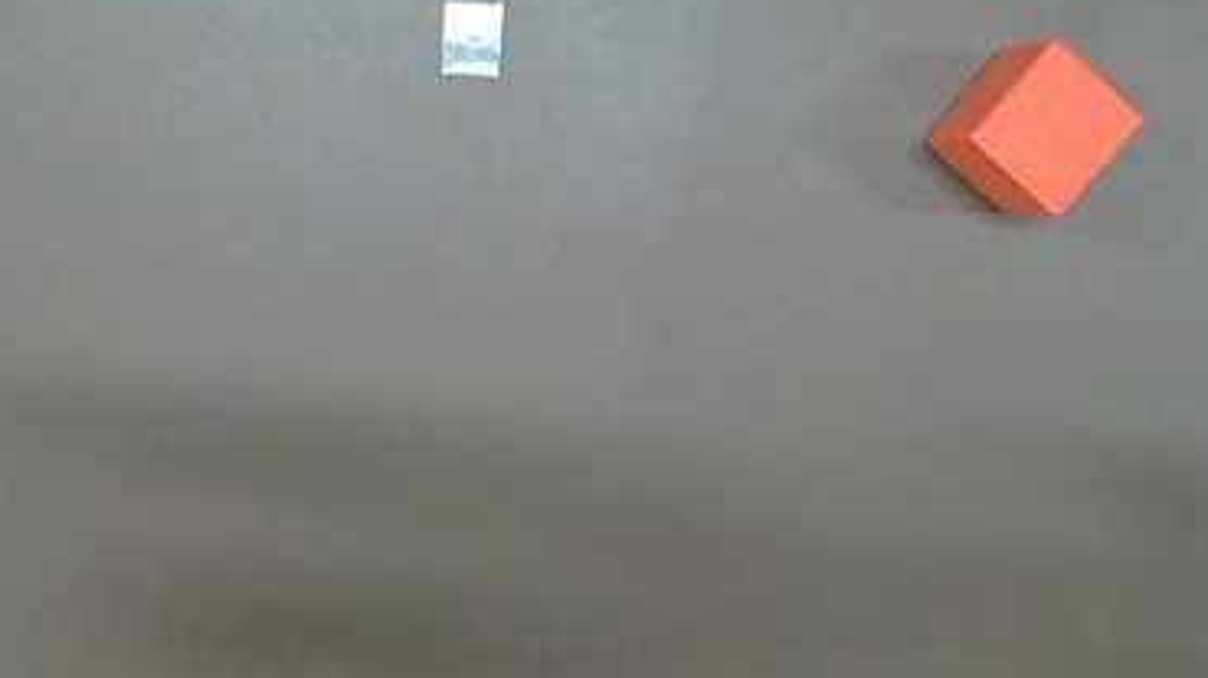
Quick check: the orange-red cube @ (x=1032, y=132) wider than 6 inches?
No.
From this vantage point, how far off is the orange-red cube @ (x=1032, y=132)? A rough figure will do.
The depth is 49 centimetres.
